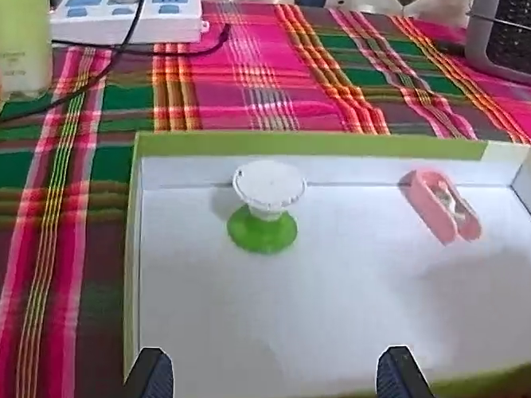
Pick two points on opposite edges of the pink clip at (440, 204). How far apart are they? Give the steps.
Actual size ≈ 4.8 cm
Endpoints: (414, 170), (467, 240)
Size in the image = √((467 - 414)² + (240 - 170)²) = 88 px
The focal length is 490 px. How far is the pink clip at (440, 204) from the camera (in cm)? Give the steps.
Depth = focal length × actual size / size in the image = 490 × 4.8 / 88 = 26.7 cm
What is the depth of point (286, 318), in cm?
20.7
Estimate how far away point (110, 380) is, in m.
0.17
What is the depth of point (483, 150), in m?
0.27
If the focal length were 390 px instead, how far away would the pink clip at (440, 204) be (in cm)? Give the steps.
Depth = focal length × actual size / size in the image = 390 × 4.8 / 88 = 21.3 cm
